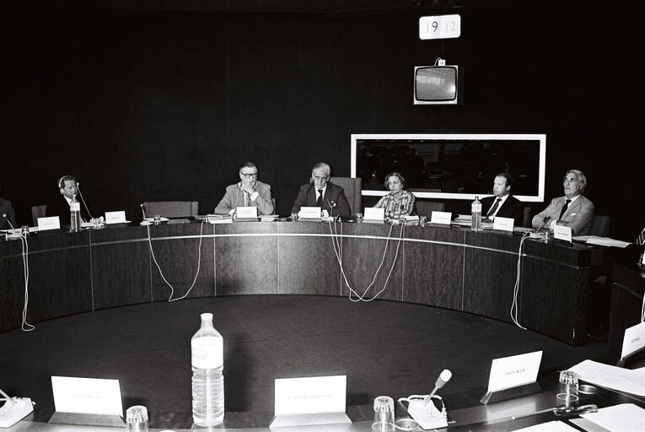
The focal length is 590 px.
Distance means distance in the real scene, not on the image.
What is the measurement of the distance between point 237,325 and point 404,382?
69.0 inches

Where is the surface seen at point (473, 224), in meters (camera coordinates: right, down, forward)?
(1.35, 0.07, 5.27)

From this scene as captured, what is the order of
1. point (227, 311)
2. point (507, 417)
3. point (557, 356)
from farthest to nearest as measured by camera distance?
point (227, 311) > point (557, 356) > point (507, 417)

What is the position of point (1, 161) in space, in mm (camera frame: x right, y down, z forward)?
(-3333, -564, 6133)

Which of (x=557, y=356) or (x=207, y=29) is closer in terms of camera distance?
(x=557, y=356)

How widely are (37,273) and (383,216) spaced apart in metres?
3.13

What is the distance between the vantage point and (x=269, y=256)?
231 inches

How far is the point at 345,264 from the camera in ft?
19.1

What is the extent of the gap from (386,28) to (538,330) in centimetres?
422

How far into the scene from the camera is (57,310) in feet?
16.8

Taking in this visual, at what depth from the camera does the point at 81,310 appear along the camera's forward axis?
5.27 metres

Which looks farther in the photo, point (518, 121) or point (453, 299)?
point (518, 121)

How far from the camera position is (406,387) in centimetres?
362

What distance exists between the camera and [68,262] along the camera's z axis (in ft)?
16.9

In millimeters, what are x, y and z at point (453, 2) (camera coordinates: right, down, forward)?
(1454, -2379, 6578)

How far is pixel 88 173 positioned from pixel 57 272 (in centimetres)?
232

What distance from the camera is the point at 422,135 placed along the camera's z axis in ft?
23.9

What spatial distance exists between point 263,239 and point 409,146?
2.49 meters

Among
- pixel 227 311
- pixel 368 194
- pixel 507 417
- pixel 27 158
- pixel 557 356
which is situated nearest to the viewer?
pixel 507 417

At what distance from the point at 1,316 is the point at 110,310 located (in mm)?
933

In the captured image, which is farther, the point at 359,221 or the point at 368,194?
the point at 368,194

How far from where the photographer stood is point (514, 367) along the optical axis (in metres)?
1.92

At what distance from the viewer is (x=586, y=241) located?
15.2ft
